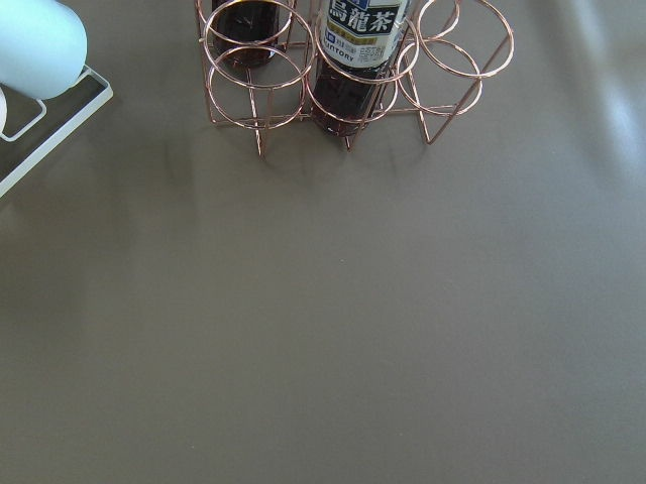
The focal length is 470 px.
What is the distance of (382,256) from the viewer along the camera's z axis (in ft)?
1.477

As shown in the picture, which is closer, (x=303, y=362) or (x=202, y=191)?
(x=303, y=362)

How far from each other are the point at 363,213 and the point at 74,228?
26.3 centimetres

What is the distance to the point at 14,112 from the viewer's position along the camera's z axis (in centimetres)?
42.7

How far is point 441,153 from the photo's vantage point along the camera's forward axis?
49.4 cm

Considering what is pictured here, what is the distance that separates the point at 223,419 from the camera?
0.386 m

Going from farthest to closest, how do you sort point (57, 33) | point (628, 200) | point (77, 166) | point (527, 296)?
point (628, 200) > point (527, 296) > point (77, 166) > point (57, 33)

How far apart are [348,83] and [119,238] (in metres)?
0.240

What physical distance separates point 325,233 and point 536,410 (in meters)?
0.255

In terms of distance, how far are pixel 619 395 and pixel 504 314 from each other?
13.5 centimetres

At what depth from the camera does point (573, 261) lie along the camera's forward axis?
48.4cm

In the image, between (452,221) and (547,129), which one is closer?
(452,221)

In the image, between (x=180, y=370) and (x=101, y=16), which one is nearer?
(x=180, y=370)

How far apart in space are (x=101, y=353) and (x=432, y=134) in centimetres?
38.0

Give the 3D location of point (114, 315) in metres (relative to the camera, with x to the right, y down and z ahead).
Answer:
(-0.176, 0.059, 0.395)

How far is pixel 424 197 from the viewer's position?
47.7cm

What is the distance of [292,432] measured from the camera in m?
0.392

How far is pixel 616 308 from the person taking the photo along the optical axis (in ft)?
1.564

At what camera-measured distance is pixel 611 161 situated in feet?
1.733

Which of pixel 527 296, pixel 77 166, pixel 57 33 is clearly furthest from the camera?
pixel 527 296

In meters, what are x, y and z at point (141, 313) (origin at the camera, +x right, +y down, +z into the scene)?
(-0.154, 0.058, 0.399)

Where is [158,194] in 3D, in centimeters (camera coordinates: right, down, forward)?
(-15.1, -4.7, 43.1)

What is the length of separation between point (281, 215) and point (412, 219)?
0.130 m
